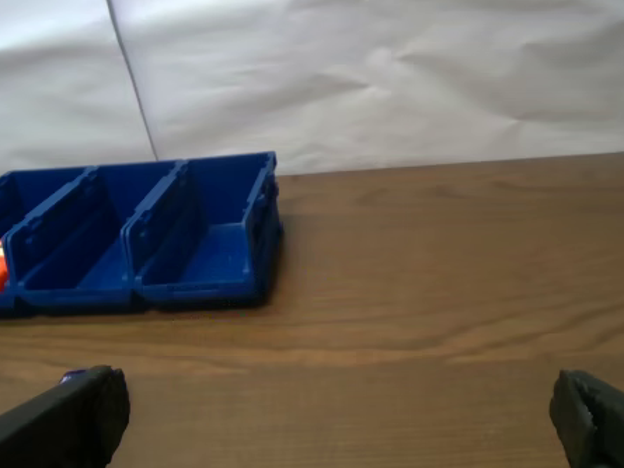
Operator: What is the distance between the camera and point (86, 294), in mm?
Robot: approximately 387 millimeters
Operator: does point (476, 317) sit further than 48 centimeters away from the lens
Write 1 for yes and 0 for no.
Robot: 0
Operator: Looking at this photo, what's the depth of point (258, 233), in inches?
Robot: approximately 15.4 inches
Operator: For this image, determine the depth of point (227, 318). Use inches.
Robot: approximately 15.1 inches
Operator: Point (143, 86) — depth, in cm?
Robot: approximately 56.6 centimeters
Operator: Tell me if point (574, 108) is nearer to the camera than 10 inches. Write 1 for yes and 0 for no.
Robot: 0
